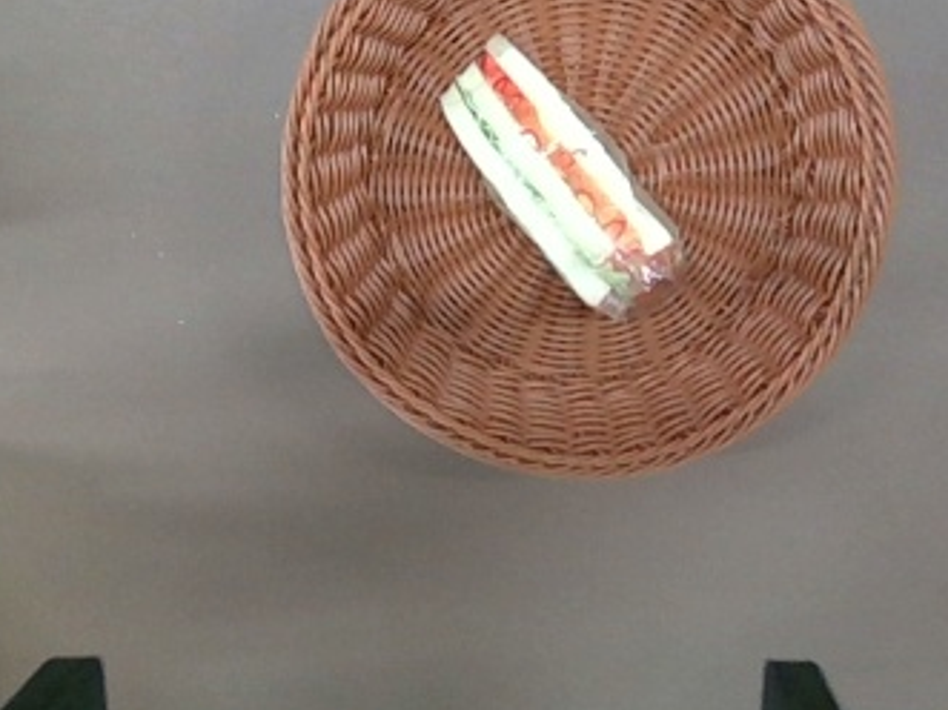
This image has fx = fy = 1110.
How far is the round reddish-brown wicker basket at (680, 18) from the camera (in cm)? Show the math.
True size ≈ 28.8 cm
Opposite edges: (284, 168), (892, 168)
Size in pixels = 892 − 284 = 608 px
Depth = focal length × true size ÷ size in pixels = 1110 × 28.8 ÷ 608 = 52.6 cm
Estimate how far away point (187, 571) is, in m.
0.64
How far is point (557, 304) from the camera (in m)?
0.59
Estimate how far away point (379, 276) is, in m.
0.57
